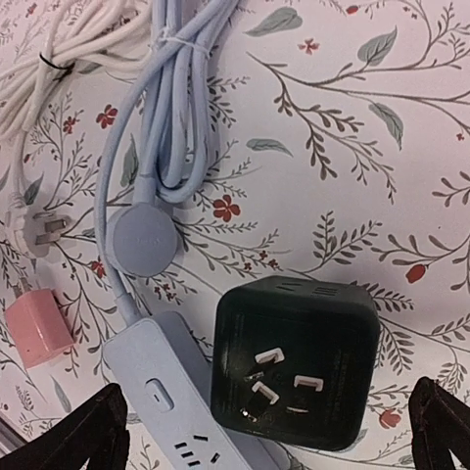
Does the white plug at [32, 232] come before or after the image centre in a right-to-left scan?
After
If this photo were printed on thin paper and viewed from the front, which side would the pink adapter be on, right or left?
Left
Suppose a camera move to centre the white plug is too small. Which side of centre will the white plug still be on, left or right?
Left
